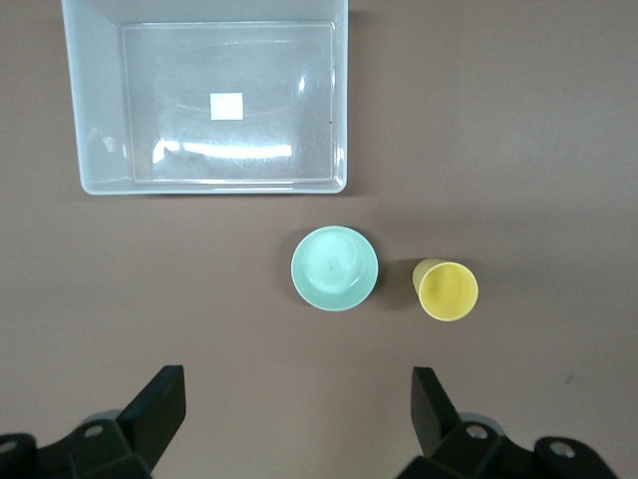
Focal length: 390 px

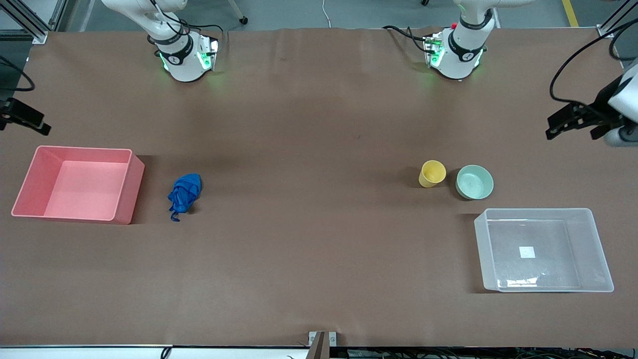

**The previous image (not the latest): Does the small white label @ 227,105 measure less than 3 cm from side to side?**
no

